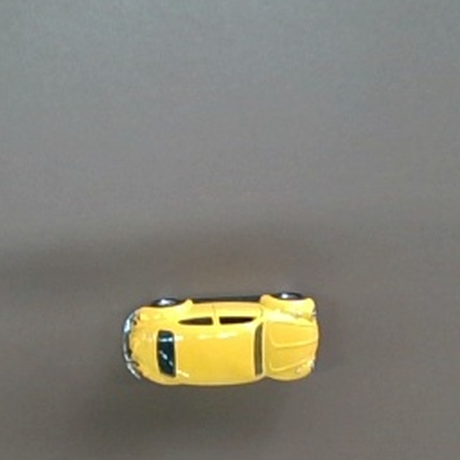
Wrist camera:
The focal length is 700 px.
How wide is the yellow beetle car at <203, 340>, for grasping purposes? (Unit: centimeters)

4.8 cm, roughly.

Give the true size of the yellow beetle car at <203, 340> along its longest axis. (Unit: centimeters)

Somewhere around 11.0 cm.

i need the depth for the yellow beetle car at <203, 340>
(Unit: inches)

14.6 in, roughly.

